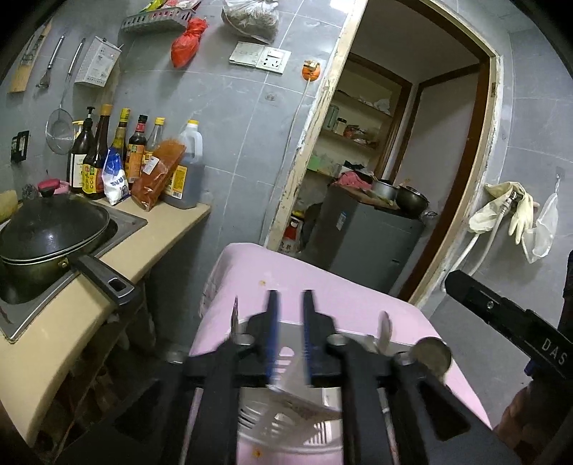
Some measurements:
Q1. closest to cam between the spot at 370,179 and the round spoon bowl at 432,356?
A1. round spoon bowl at 432,356

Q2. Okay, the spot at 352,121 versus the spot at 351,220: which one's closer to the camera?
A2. spot at 351,220

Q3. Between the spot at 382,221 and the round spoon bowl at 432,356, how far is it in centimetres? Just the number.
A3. 104.1

